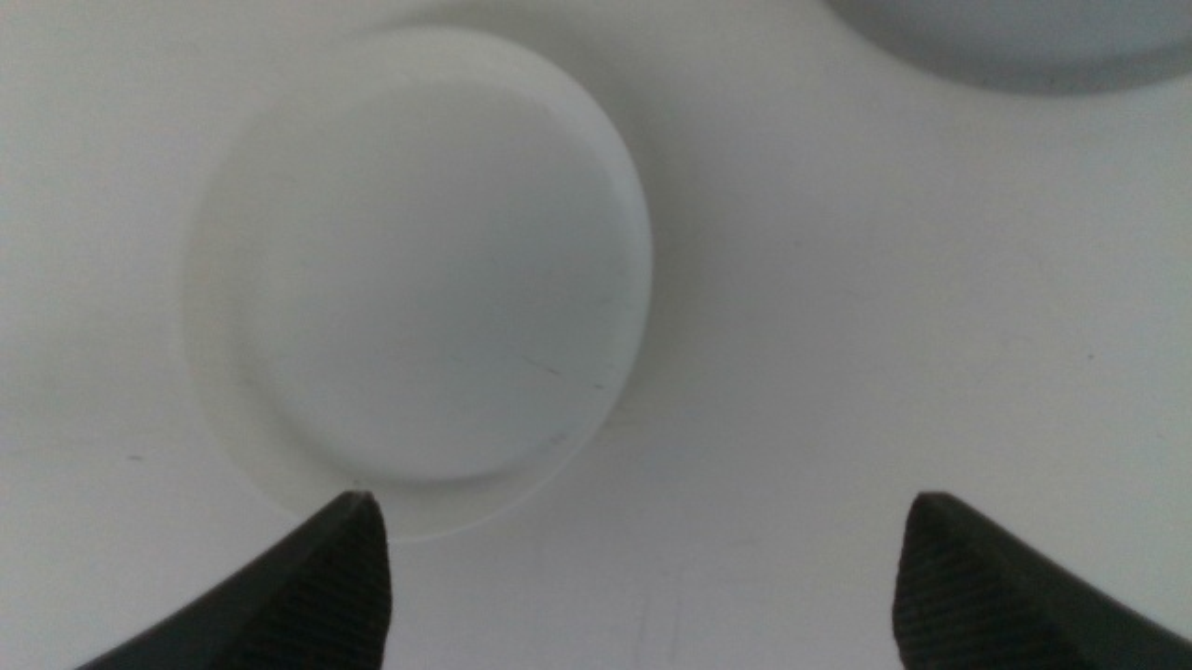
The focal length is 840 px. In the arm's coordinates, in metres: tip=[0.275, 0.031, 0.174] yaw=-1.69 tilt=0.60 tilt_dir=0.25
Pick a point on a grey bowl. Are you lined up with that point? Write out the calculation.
Grey bowl: pixel (1015, 38)
Going straight down, the gripper lands at: (737, 534)
Gap right in the image ≈ 0.097 m
Gap up in the image ≈ 0.160 m
Image right, in the arm's axes = (cos(yaw), sin(yaw)) = (cos(-1.69), sin(-1.69)) = (-0.119, -0.993)
Image up, in the arm's axes = (-sin(yaw), cos(yaw)) = (0.993, -0.119)
Move = gap right × image right + gap up × image up = 0.097 × (-0.119, -0.993) + 0.160 × (0.993, -0.119) = (0.147, -0.115) m
Target = tip + move = (0.275, 0.031) + (0.147, -0.115) = (0.422, -0.084) m
Distance to move = √(0.147² + (-0.115)²) = 0.187 m
Lined up (within 0.02 m)? 0.187 ≥ 0.02, so no
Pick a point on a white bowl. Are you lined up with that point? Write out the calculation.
White bowl: pixel (419, 280)
Going straight down, the gripper lands at: (737, 534)
Gap right in the image ≈ -0.115 m
Gap up in the image ≈ 0.093 m
Image right, in the arm's axes = (cos(yaw), sin(yaw)) = (cos(-1.69), sin(-1.69)) = (-0.119, -0.993)
Image up, in the arm's axes = (-sin(yaw), cos(yaw)) = (0.993, -0.119)
Move = gap right × image right + gap up × image up = -0.115 × (-0.119, -0.993) + 0.093 × (0.993, -0.119) = (0.106, 0.103) m
Target = tip + move = (0.275, 0.031) + (0.106, 0.103) = (0.381, 0.134) m
Distance to move = √(0.106² + 0.103²) = 0.148 m
Lined up (within 0.02 m)? 0.148 ≥ 0.02, so no
